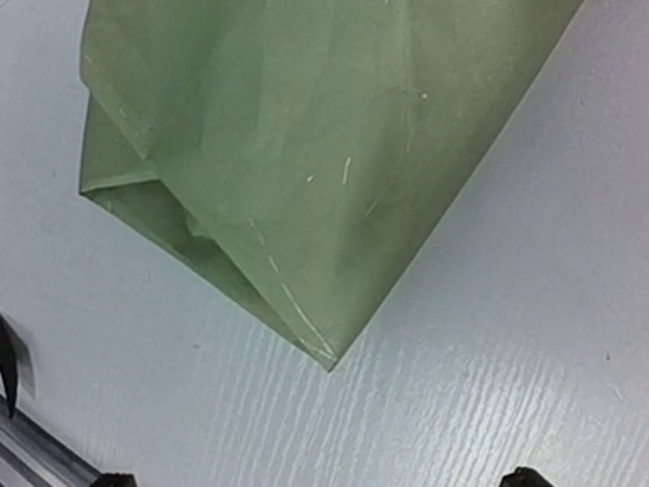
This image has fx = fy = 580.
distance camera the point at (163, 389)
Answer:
Close to 24.3 cm.
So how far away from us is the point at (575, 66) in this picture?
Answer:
It's about 16.8 cm away.
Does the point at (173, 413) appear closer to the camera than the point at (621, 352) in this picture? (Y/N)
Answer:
N
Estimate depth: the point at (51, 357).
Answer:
Its depth is about 27.2 cm.
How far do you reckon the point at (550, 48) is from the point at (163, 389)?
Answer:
20.2 cm
